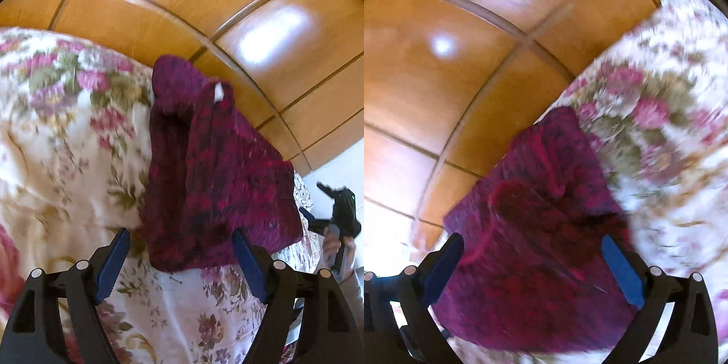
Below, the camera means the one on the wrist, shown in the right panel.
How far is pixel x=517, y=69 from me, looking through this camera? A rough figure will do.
Looks like 32 cm.
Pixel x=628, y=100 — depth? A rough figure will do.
Close to 21 cm.
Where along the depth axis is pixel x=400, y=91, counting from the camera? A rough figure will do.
Close to 23 cm.
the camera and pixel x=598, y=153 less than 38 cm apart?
Yes.
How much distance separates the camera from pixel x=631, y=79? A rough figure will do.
Roughly 21 cm from the viewpoint.
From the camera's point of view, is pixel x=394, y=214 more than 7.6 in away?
Yes.
